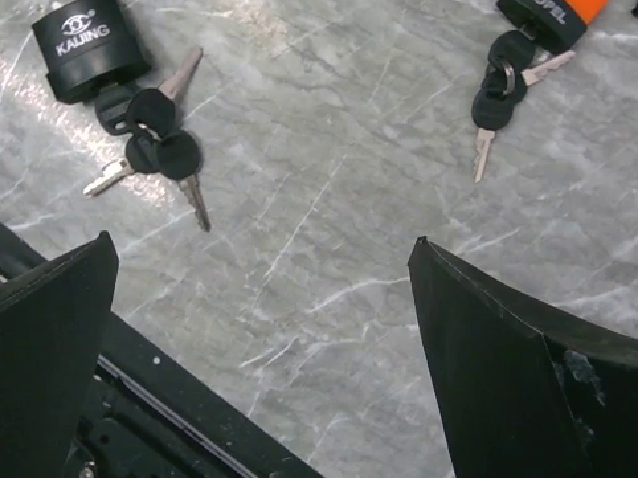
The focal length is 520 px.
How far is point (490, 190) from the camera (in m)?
0.301
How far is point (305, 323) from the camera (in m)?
0.317
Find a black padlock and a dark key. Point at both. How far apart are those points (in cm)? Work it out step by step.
Black padlock: at (88, 40), depth ~ 29.2 cm
Dark key: at (511, 47), depth ~ 28.0 cm
Offset across the image ~ 23.4 cm
Depth offset = 29.2 - 28.0 = 1.2 cm
Distance = sqrt(offset across the image**2 + depth offset**2) = sqrt(23.4**2 + 1.2**2) = 23.4 cm
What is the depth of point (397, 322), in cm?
31.1
